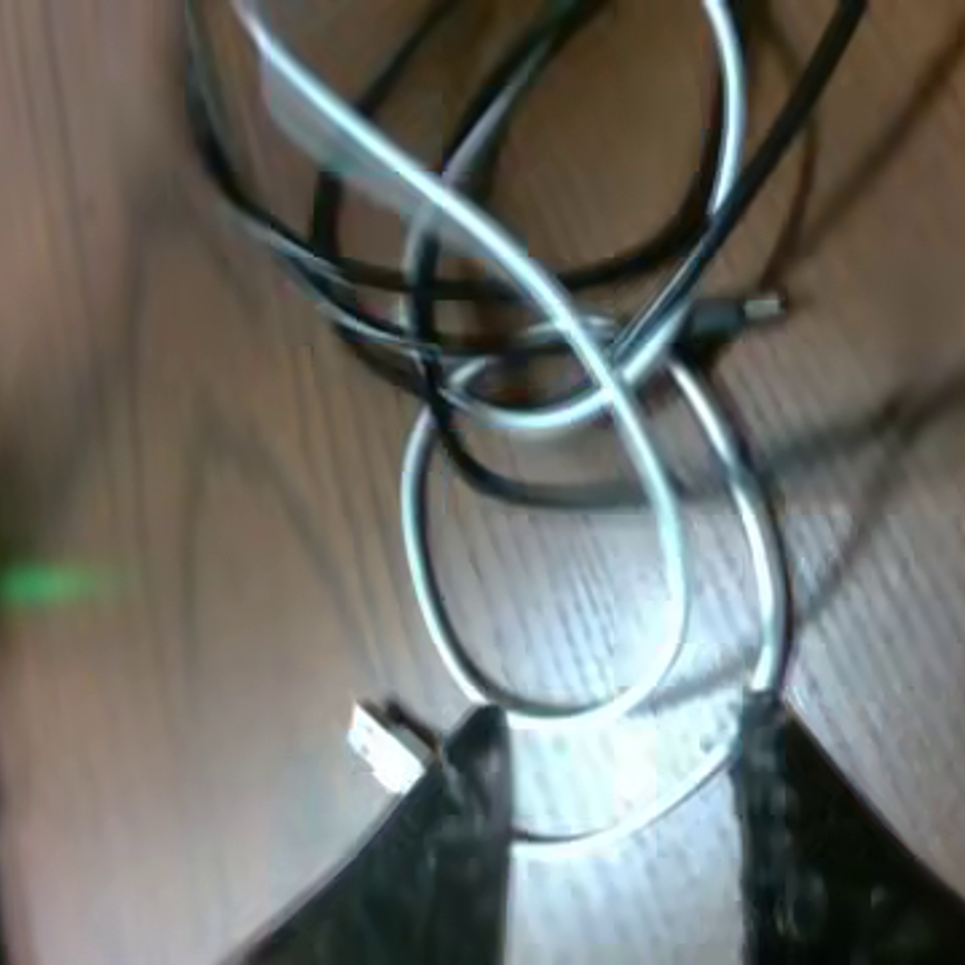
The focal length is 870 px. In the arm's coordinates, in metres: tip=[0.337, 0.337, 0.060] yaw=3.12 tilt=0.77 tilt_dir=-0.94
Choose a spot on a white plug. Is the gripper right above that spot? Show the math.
White plug: at (387, 743)
Going straight down, the gripper lands at: (799, 731)
Gap right in the image ≈ -0.101 m
Gap up in the image ≈ -0.010 m
Image right, in the arm's axes = (cos(yaw), sin(yaw)) = (cos(3.12), sin(3.12)) = (-1.000, 0.022)
Image up, in the arm's axes = (-sin(yaw), cos(yaw)) = (-0.022, -1.000)
Move = gap right × image right + gap up × image up = -0.101 × (-1.000, 0.022) + (-0.010) × (-0.022, -1.000) = (0.101, 0.008) m
Target = tip + move = (0.337, 0.337) + (0.101, 0.008) = (0.438, 0.345) m
Distance to move = √(0.101² + 0.008²) = 0.101 m
Lined up (within 0.02 m)? 0.101 ≥ 0.02, so no
